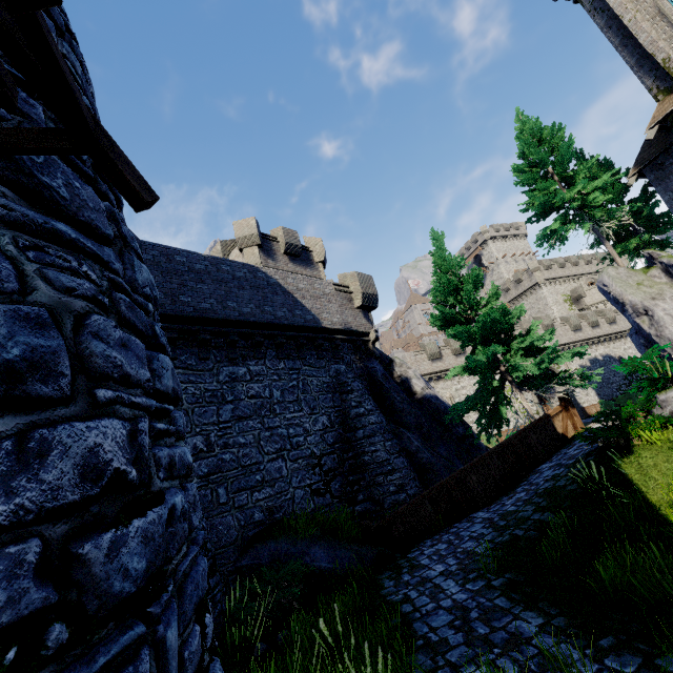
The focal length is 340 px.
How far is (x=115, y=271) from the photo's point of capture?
9.21 ft

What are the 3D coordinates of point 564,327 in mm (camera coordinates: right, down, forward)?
(27612, -1084, 40812)

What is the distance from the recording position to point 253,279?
12992 mm

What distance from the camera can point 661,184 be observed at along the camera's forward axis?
18.8 meters

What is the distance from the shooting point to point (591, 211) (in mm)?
19906

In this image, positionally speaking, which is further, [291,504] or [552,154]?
[552,154]

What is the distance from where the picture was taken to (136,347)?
8.47 feet

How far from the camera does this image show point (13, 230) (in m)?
2.13

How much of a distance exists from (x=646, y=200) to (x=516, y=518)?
23.1 metres

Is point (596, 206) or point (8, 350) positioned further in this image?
point (596, 206)

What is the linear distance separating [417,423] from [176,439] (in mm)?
13080

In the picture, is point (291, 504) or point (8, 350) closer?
point (8, 350)

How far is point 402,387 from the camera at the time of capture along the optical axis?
17391 millimetres

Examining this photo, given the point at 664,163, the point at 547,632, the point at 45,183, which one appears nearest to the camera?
the point at 45,183

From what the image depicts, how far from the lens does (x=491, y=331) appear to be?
552 inches

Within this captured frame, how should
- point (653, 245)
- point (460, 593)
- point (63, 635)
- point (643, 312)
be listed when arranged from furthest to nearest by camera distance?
point (653, 245) > point (643, 312) > point (460, 593) > point (63, 635)

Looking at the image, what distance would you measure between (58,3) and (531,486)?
12.0 m

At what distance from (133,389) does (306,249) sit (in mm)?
21456

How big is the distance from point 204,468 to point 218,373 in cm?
290

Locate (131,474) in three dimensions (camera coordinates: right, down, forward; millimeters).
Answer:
(-1201, 812, 1977)

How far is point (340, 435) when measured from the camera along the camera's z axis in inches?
527

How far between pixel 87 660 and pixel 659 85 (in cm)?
2581

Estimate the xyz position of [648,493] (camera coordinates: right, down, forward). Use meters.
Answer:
(6.08, 3.06, 6.56)
